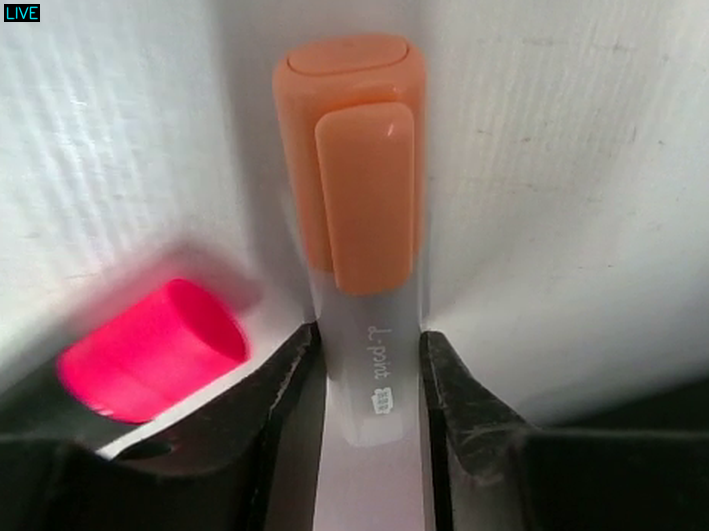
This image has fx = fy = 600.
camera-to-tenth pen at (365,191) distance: 0.098 metres
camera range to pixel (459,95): 0.114 metres
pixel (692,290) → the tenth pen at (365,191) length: 0.118 metres
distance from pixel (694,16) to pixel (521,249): 0.060 metres
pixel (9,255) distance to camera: 0.124 metres
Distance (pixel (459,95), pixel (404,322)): 0.048 metres
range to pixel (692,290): 0.165 metres
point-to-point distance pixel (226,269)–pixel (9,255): 0.042 metres
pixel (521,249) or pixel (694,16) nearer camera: pixel (694,16)
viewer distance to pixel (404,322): 0.128 metres
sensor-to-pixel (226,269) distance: 0.134 metres
